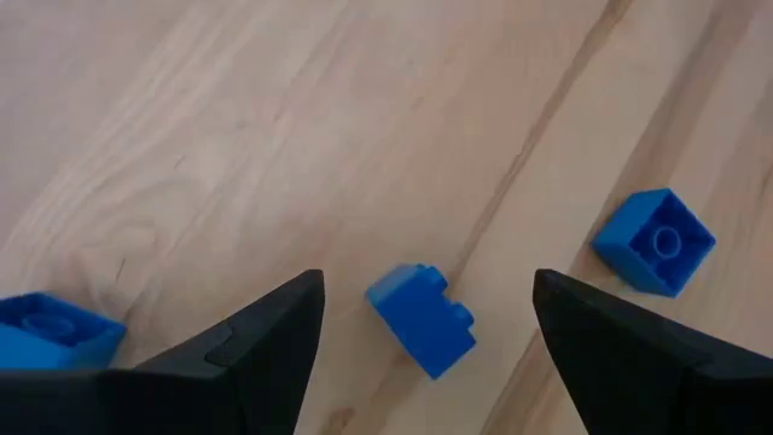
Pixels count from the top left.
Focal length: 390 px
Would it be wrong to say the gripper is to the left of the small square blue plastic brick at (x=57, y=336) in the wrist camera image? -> Yes.
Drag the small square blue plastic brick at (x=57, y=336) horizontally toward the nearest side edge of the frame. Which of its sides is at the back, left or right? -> Right.
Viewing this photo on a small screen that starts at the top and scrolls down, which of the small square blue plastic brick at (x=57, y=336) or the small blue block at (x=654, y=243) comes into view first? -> The small blue block.
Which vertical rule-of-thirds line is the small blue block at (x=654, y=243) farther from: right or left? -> Left.
